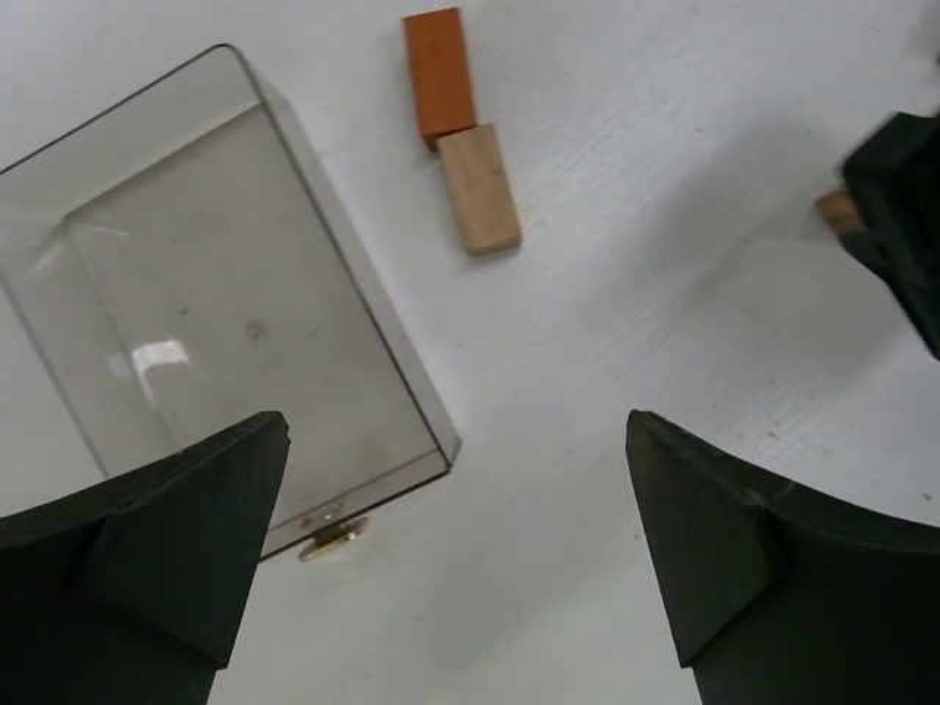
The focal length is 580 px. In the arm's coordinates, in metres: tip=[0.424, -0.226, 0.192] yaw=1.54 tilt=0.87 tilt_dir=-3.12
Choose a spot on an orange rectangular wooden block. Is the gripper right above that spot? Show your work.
Orange rectangular wooden block: pixel (438, 65)
Spot straight below the gripper: (484, 383)
Error right in the picture ≈ -0.021 m
Error up in the picture ≈ 0.161 m
Picture right, in the arm's axes = (cos(yaw), sin(yaw)) = (cos(1.54), sin(1.54)) = (0.031, 1.000)
Picture up, in the arm's axes = (-sin(yaw), cos(yaw)) = (-1.000, 0.031)
Move = error right · picture right + error up · picture up = -0.021 · (0.031, 1.000) + 0.161 · (-1.000, 0.031) = (-0.162, -0.016) m
New position = tip + move = (0.424, -0.226) + (-0.162, -0.016) = (0.262, -0.242) m
Length of the move = √((-0.162)² + (-0.016)²) = 0.163 m
Lined up (within 0.02 m)? 0.163 ≥ 0.02, so no
